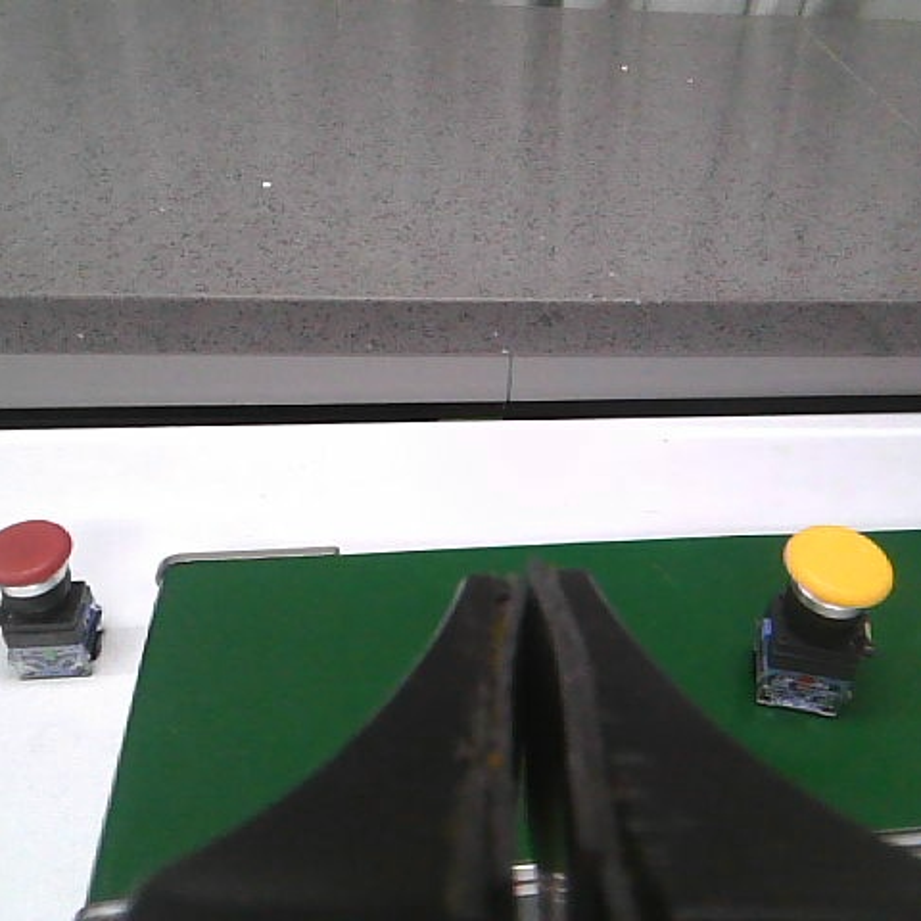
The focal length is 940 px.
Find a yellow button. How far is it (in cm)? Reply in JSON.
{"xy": [835, 565], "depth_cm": 35.1}
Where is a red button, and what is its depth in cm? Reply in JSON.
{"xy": [29, 551], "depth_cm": 41.9}
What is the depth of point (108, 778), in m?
0.416
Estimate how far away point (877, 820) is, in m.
0.348
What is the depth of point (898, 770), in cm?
36.3
